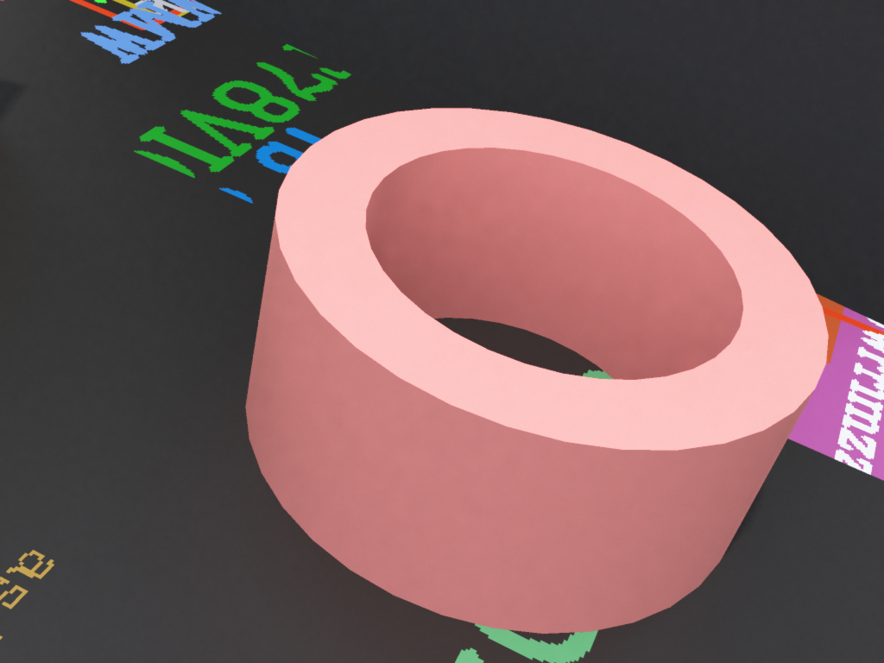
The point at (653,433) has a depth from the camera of 19.2cm.
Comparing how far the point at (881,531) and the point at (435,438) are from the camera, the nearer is the point at (435,438).
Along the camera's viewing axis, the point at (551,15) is 33.3cm out.
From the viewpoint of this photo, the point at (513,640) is 21.4cm away.
